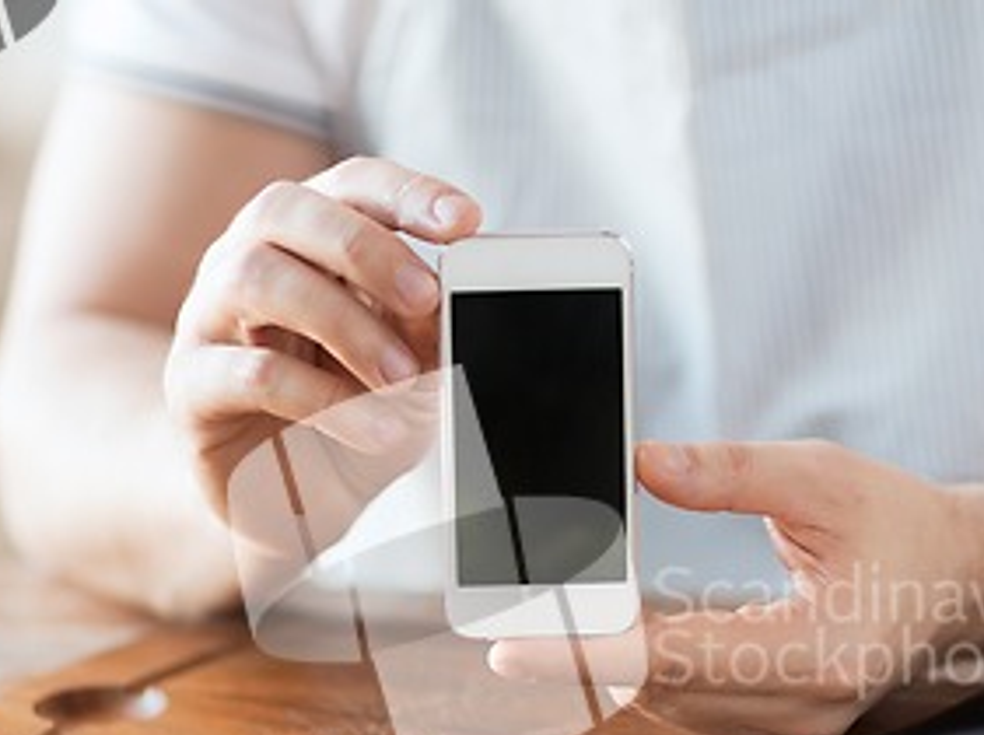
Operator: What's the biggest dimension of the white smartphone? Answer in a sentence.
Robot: That's around 0.12 m.
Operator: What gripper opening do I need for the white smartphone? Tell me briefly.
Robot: Approximately 0.06 m.
